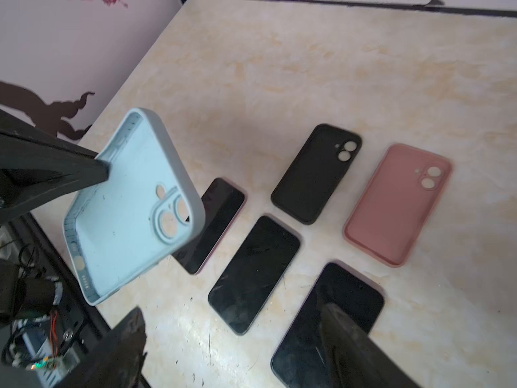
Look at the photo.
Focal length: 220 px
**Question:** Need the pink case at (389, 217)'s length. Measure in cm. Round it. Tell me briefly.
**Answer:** around 15 centimeters

